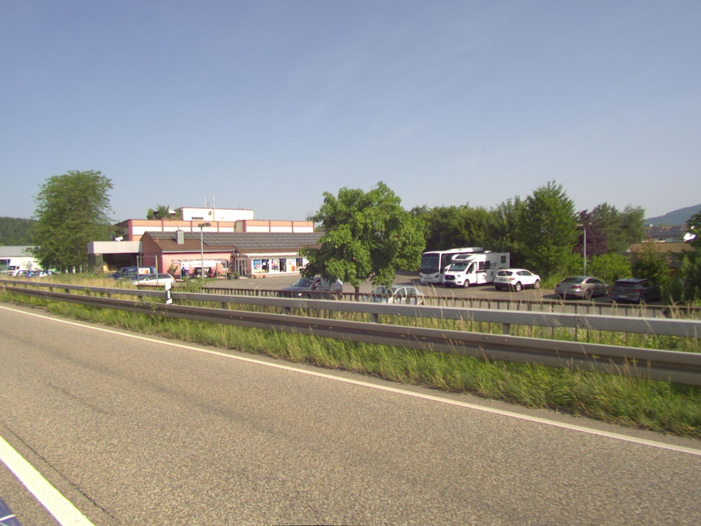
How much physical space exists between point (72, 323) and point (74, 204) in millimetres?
65810

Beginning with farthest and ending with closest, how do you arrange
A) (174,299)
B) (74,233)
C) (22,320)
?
1. (74,233)
2. (22,320)
3. (174,299)

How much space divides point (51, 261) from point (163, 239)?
3241 cm

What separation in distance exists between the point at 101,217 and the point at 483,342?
6961 centimetres

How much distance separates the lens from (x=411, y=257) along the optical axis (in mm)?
19105

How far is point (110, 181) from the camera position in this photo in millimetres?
69122

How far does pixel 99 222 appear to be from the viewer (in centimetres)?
6756

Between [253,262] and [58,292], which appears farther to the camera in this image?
[253,262]

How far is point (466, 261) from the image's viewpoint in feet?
122

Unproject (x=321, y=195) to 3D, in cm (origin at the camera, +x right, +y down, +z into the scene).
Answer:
(-121, -273, 1823)

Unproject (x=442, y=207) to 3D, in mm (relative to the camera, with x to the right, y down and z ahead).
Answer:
(11042, -6544, 54021)

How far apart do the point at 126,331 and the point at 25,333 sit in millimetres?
2301

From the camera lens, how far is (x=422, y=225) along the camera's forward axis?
18004mm

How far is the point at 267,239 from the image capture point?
2545 inches

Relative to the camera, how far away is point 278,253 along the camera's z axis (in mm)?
58823

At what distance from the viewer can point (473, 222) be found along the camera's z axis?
49974 mm

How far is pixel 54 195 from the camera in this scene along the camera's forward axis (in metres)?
64.9

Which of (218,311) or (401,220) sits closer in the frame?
(218,311)

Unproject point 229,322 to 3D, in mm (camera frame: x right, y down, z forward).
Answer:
(-2385, 1146, 8488)

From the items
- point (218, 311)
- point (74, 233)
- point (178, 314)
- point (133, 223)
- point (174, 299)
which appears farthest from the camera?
point (133, 223)

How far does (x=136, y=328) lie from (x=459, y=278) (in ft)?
96.7

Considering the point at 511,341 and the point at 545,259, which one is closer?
the point at 511,341

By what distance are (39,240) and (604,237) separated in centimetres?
7748
